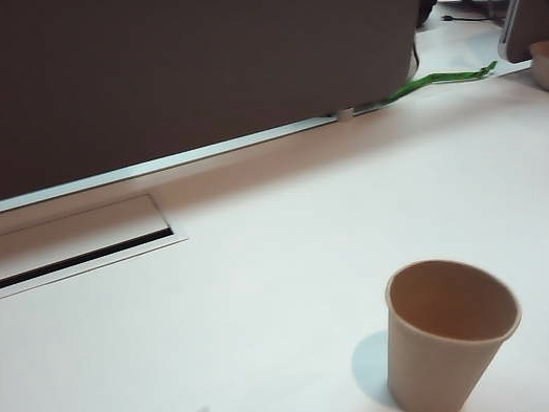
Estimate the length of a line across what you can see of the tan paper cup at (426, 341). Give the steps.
Physical span ≈ 10.5 cm
Endpoints: (391, 393), (477, 268)
Span in pixels = √((477 - 391)² + (393 - 268)²) = 152 px
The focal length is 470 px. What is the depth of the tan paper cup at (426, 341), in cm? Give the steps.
Distance = focal length · physical span / span in pixels = 470 · 10.5 / 152 = 32.5 cm
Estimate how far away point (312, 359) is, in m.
0.371
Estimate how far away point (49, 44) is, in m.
0.455
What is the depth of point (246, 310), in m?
0.413
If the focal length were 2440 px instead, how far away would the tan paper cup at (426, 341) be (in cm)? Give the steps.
Distance = focal length · physical span / span in pixels = 2440 · 10.5 / 152 = 168.6 cm
